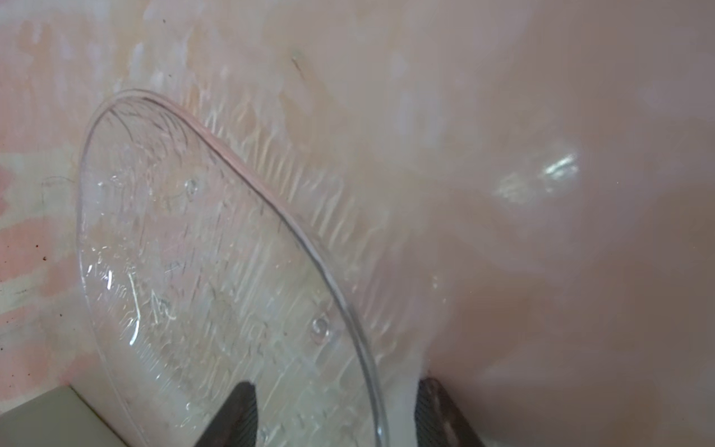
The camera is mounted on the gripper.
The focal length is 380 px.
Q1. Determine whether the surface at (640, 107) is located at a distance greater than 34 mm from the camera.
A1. Yes.

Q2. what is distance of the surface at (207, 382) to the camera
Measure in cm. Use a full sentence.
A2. From the lens, the surface at (207, 382) is about 16.7 cm away.

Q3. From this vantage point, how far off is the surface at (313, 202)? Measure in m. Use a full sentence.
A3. The estimated depth of the surface at (313, 202) from the camera is 0.106 m.

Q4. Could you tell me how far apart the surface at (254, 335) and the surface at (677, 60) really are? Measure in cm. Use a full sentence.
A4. The real-world distance between the surface at (254, 335) and the surface at (677, 60) is approximately 13.3 cm.

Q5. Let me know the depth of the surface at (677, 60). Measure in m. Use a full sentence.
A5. The z-distance from the camera to the surface at (677, 60) is 0.059 m.

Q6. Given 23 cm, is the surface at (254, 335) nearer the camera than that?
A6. Yes.

